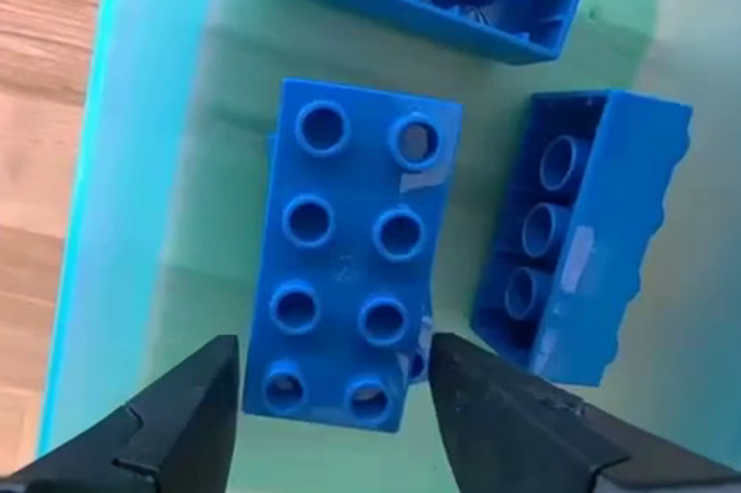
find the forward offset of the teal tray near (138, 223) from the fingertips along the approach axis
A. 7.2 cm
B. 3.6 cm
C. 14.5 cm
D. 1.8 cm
B.
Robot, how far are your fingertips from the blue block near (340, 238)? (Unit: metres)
0.027 m
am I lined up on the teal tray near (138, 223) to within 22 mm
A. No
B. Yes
A.
